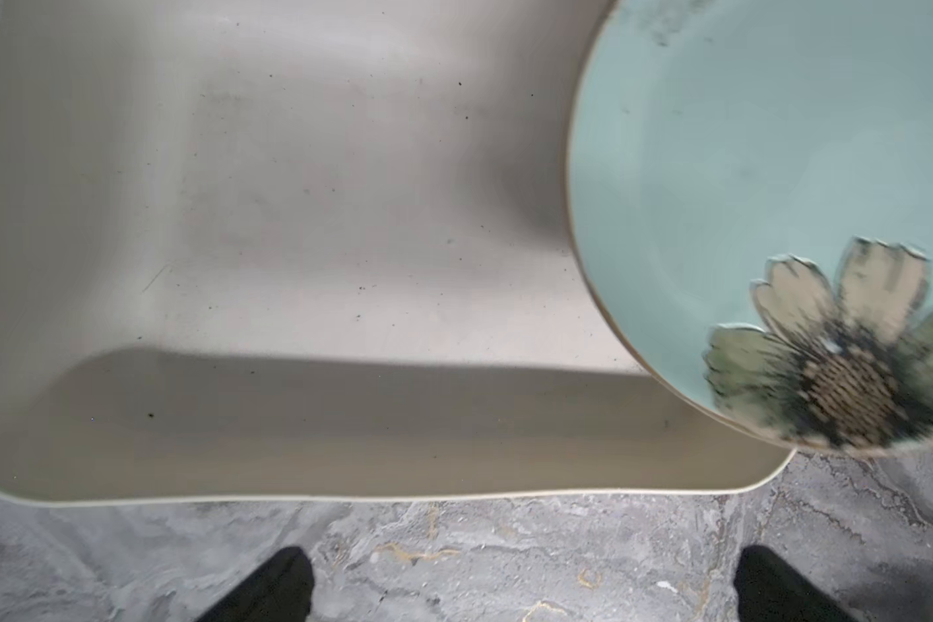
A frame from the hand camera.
Is the cream-white shallow plastic bin located at 255,291 to the left or right of the mint-green floral plate located at 809,98 in the image?
(a) left (b) right
Answer: (a) left
To decrease the distance from the mint-green floral plate located at 809,98, which vertical direction in the image should the gripper take?
(a) down (b) up
Answer: (b) up
If someone slid the mint-green floral plate located at 809,98 over to the cream-white shallow plastic bin located at 255,291, would it travel up or down in the frame?
(a) up (b) down
Answer: (b) down
Would a 390 millimeters forward shift leave the gripper's fingertips short of the cream-white shallow plastic bin located at 255,291?
(a) No (b) Yes
Answer: (a) No
Seen from the camera, does the cream-white shallow plastic bin located at 255,291 have to move closer or farther to get over to the mint-green floral plate located at 809,98?
(a) farther (b) closer
Answer: (b) closer
